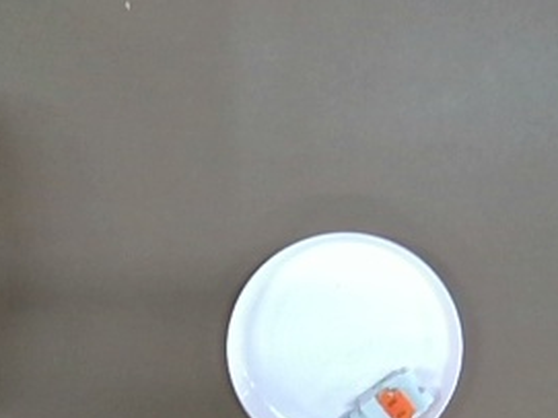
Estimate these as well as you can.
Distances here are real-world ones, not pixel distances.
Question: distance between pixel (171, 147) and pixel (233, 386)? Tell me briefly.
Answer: roughly 192 mm

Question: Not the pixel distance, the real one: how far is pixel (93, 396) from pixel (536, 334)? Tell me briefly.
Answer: 363 mm or so.

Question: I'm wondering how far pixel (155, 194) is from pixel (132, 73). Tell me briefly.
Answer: roughly 93 mm

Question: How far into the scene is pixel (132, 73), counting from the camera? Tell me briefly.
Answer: About 636 mm.

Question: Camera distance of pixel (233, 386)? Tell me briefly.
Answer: Around 620 mm.

